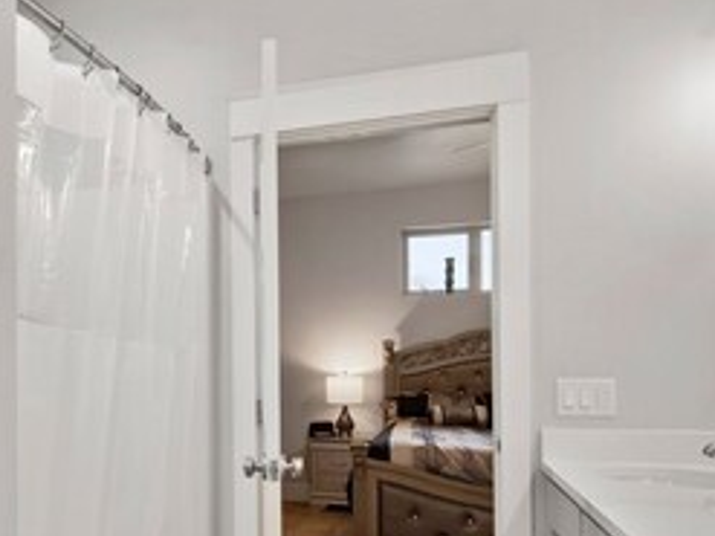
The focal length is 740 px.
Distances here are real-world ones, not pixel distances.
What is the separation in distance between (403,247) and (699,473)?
4.25 metres

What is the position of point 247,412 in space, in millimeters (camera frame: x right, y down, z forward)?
(-384, 495, 2468)

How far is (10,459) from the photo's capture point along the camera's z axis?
1120mm

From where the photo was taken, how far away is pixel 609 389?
2.44 meters

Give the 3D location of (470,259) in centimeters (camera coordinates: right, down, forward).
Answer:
(79, -3, 637)

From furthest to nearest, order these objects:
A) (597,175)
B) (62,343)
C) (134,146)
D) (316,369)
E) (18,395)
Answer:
(316,369)
(597,175)
(134,146)
(62,343)
(18,395)

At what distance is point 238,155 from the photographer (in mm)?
2574

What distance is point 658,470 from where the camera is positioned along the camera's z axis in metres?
2.28

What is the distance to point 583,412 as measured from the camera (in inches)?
95.6

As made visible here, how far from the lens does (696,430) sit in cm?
243

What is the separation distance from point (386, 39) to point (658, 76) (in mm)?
788

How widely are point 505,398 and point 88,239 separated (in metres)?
1.39

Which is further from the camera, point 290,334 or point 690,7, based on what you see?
point 290,334

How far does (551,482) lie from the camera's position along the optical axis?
2267 millimetres

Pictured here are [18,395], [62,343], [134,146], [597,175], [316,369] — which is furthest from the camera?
[316,369]

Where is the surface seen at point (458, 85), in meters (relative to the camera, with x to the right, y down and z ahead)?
(0.26, -0.54, 2.54)

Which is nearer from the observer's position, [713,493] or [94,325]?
[94,325]

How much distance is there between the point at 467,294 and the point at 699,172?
3.88 m

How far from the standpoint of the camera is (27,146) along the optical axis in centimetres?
144

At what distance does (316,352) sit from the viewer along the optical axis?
6.41 m

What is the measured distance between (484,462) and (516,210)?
6.23 ft

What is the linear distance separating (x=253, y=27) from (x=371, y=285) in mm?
3895
